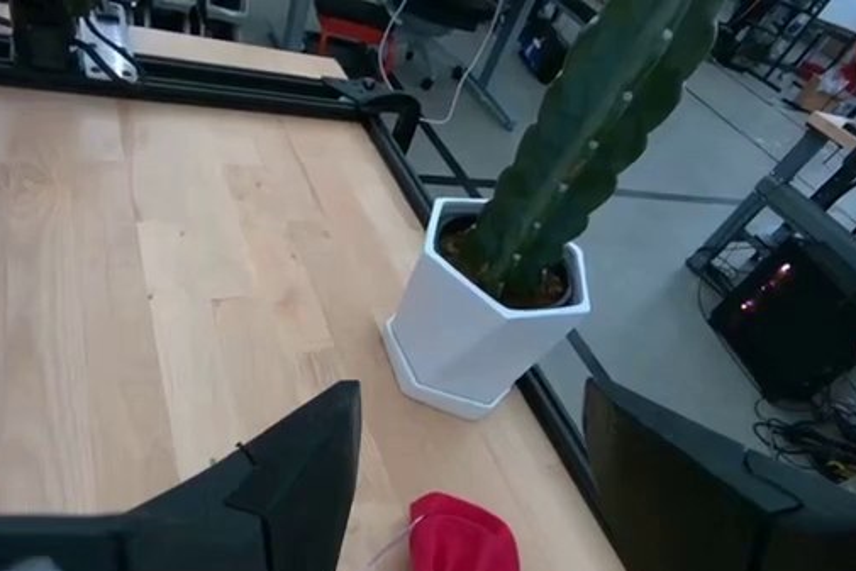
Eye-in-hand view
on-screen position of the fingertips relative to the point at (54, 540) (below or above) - Above
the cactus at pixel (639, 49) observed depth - 294 mm
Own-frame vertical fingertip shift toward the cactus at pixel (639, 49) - Up
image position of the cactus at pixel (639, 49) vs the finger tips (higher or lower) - Higher
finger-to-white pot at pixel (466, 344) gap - 289 mm
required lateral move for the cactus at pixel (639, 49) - Right
